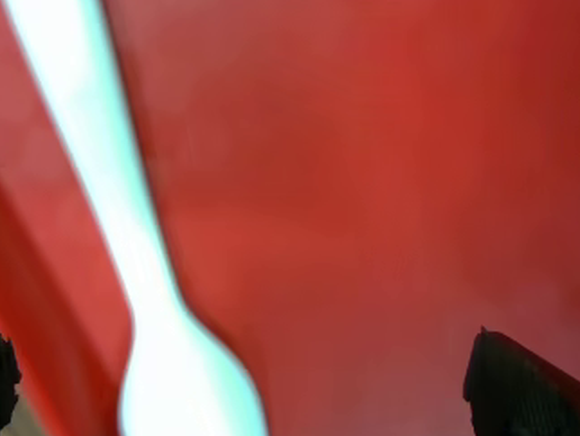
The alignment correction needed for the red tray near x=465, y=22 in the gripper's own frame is 5.6 centimeters right and 3.9 centimeters up.
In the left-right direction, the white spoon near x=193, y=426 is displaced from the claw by 1.1 centimeters left.
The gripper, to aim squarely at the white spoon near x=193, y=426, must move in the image down.
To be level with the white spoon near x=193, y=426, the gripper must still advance 3.3 centimeters.
